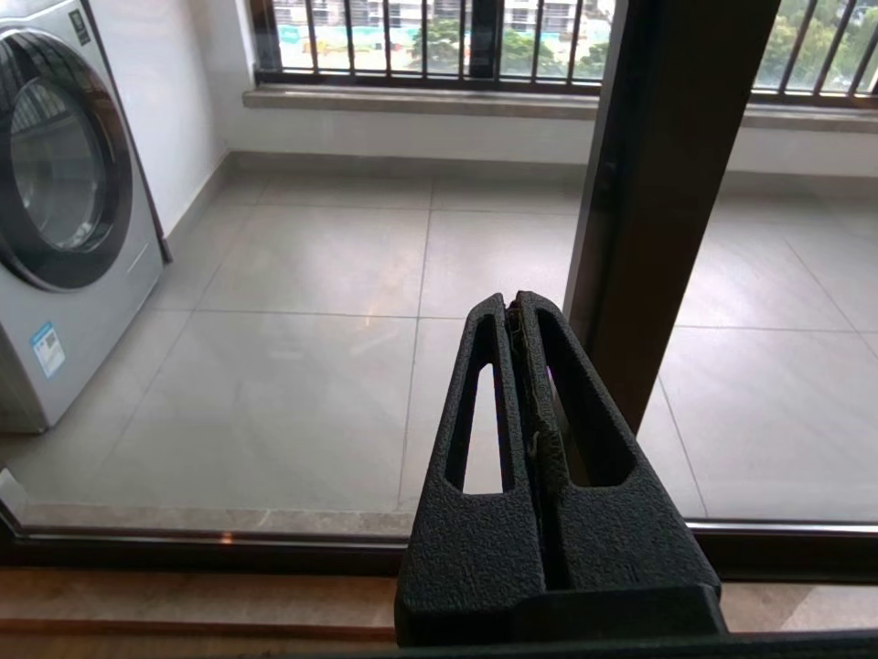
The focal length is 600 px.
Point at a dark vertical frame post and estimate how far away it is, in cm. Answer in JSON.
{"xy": [671, 102], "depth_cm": 49.7}
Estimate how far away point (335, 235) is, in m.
1.863
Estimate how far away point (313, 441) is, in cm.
127.2
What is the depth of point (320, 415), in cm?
133.2
